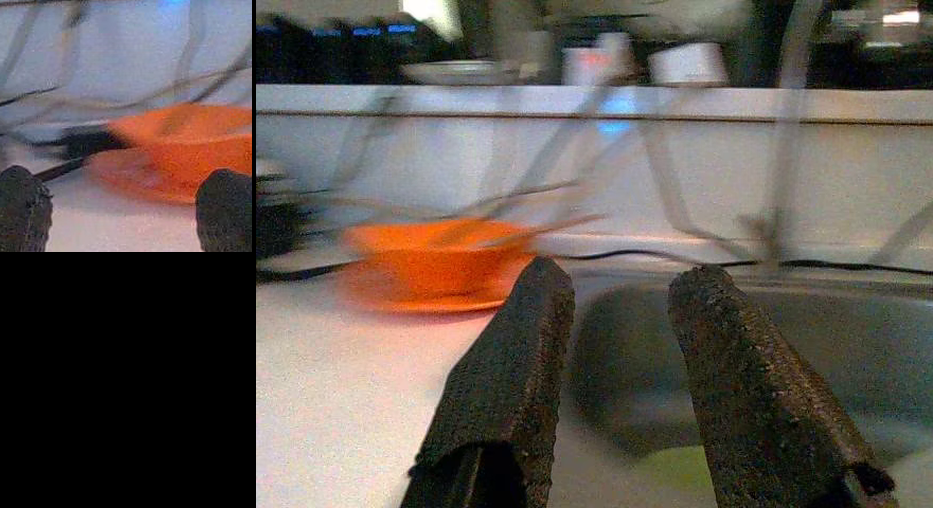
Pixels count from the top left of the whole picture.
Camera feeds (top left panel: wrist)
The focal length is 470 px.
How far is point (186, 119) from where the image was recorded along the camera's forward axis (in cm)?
55.0

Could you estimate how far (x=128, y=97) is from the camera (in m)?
0.640

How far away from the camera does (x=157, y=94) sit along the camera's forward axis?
63.3 cm

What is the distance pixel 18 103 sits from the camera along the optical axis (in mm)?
633

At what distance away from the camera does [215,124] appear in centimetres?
54.2

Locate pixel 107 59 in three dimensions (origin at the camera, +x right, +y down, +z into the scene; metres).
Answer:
(-0.026, -0.087, 0.631)

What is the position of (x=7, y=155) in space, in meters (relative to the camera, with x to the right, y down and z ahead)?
(-0.154, 0.038, 0.593)

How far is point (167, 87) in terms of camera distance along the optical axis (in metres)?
0.633

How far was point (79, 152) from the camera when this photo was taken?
56.9 cm

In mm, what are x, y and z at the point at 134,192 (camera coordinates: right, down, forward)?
(8, 62, 429)

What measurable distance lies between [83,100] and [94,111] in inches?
0.89

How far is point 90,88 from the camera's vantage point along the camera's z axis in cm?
63.7

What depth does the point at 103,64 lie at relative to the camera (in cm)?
63.2

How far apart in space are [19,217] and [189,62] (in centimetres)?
57.2
